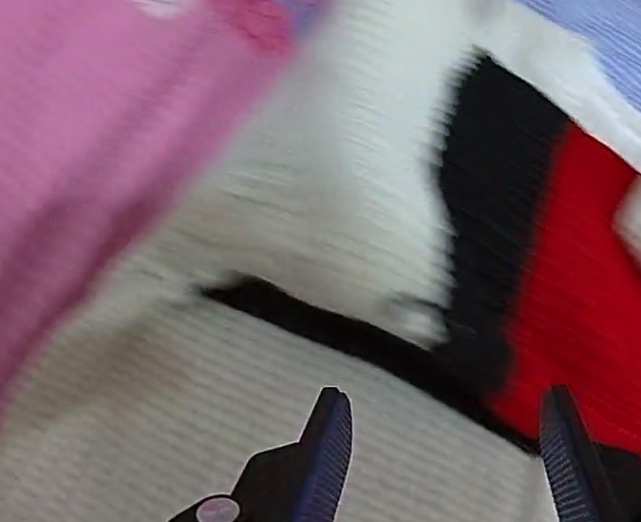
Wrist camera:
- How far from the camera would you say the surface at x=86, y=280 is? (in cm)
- Its depth is about 18.7 cm.
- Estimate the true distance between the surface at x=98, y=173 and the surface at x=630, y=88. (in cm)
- ~30.3 cm
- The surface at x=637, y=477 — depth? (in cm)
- Roughly 7.9 cm.
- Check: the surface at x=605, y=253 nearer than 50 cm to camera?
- yes
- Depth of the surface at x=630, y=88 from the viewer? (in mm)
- 314 mm, roughly.
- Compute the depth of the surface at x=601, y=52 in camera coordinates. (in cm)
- It's roughly 31.8 cm from the lens.
